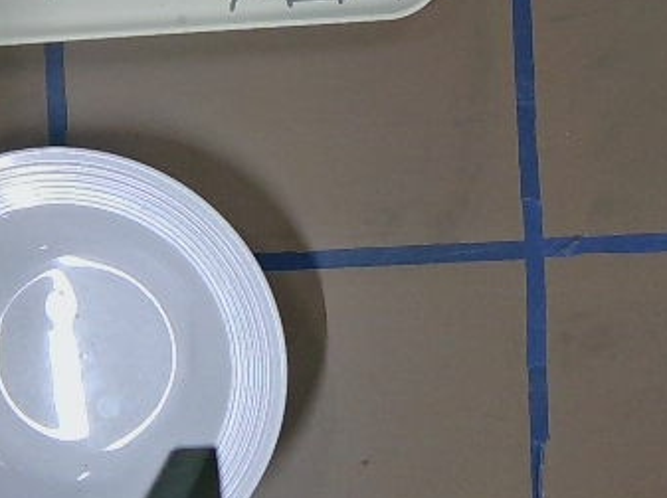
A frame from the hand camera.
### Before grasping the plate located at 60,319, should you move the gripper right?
no

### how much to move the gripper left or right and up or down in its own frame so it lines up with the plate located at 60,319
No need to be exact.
20 centimeters to the left, 7 centimeters down

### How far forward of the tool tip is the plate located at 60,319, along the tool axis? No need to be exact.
31 centimeters

